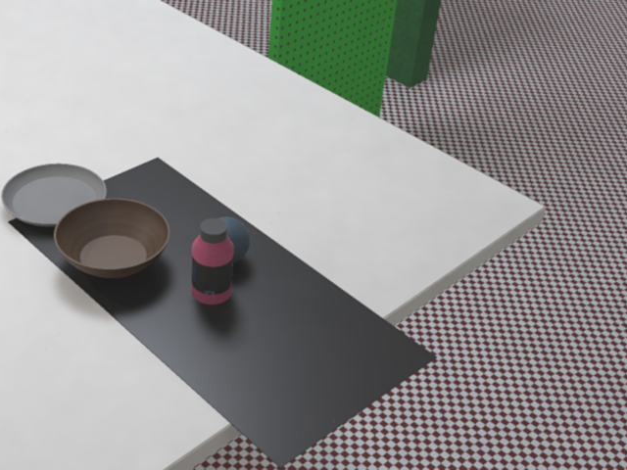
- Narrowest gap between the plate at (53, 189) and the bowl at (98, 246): 20 millimetres
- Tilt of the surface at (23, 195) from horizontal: 0°
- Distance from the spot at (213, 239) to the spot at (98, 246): 181 millimetres
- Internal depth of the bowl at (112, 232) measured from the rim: 36 millimetres
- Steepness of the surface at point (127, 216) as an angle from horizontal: 52°
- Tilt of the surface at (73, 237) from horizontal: 48°
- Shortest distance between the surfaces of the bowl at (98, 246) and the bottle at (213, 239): 38 millimetres
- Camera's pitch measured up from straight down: 52°
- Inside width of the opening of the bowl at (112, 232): 132 millimetres
